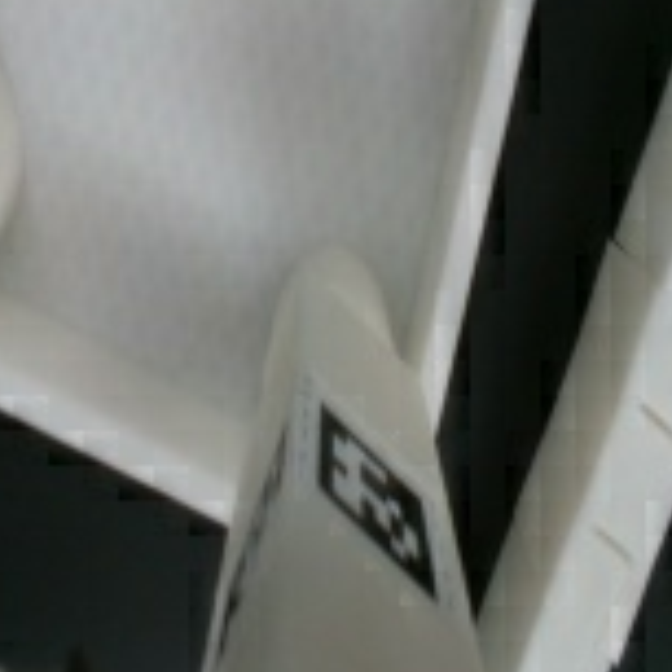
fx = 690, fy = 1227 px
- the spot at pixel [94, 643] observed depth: 21cm
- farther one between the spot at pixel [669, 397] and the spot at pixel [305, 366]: The spot at pixel [669, 397]
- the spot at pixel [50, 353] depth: 18cm
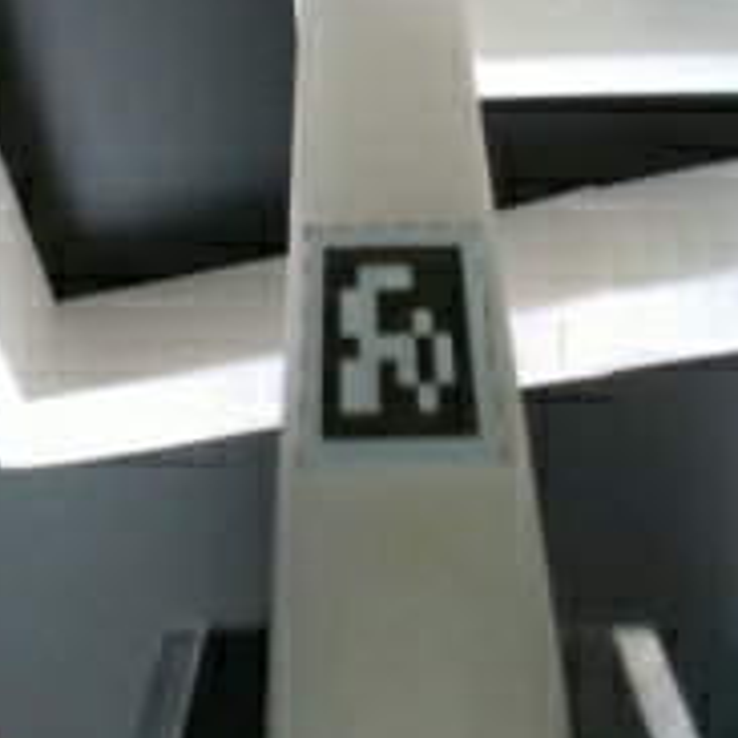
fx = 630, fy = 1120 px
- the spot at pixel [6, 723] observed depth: 39cm
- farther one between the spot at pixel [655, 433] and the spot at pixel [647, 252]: The spot at pixel [655, 433]
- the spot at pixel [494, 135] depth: 21cm
